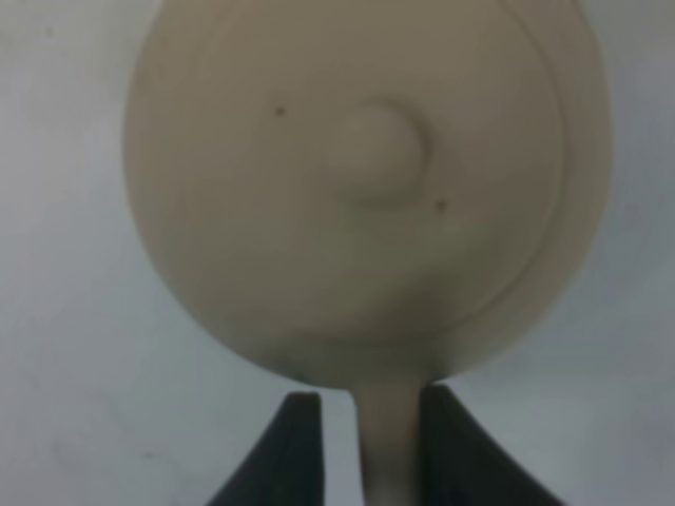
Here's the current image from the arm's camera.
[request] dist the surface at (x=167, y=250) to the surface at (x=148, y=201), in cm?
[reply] 1.3 centimeters
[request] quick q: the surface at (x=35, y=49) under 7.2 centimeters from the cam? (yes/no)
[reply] no
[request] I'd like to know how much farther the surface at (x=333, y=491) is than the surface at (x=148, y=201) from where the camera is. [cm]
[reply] 3.2 centimeters
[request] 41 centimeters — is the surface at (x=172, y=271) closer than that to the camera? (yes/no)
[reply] yes
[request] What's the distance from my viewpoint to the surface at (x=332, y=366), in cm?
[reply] 16.8 centimeters
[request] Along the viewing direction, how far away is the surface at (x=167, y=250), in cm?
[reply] 16.5 centimeters
